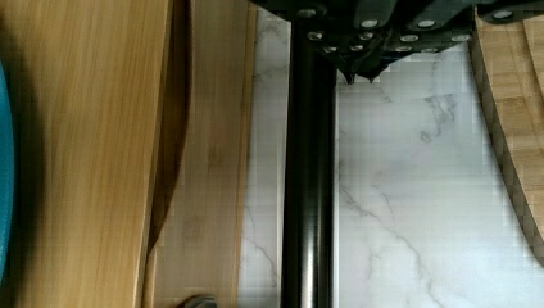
Q: Next: the spot at column 57, row 208 or the spot at column 430, row 128, which is closer to the camera?
A: the spot at column 57, row 208
Q: Could you check which is nearer to the camera, the spot at column 513, row 213 or the spot at column 49, row 155?
A: the spot at column 49, row 155
Q: How far is the spot at column 98, row 211 from where the picture was taken? [metres]
A: 0.133 meters
Q: Guess how far the spot at column 420, row 132 is from the lens. [metres]
A: 0.234 meters
Q: Checking: how far is the spot at column 458, row 208 from my camera right now? [metres]
A: 0.223 meters
Q: How far off is the spot at column 57, row 208 from the spot at column 513, row 213? [metres]
A: 0.221 meters
